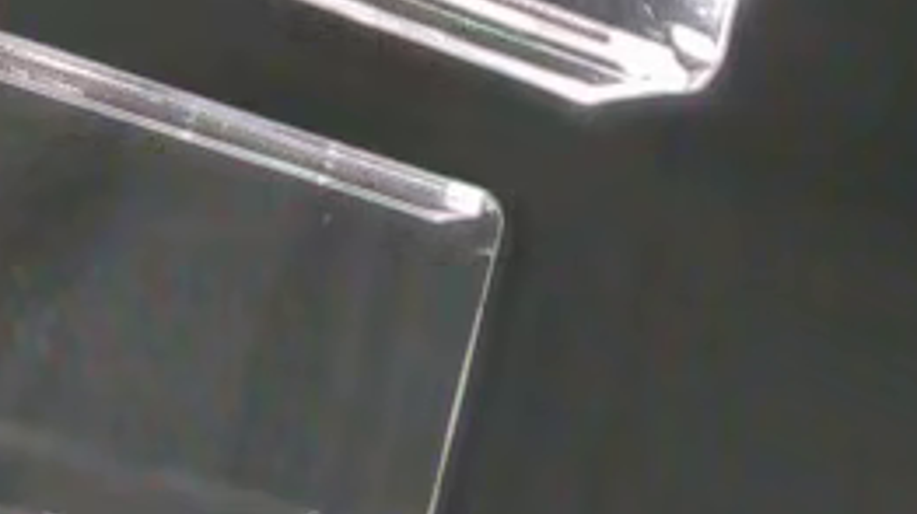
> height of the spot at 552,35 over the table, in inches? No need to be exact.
7
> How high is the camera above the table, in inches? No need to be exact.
15
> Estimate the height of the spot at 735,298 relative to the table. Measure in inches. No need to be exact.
0
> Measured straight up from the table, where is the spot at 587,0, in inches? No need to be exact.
7
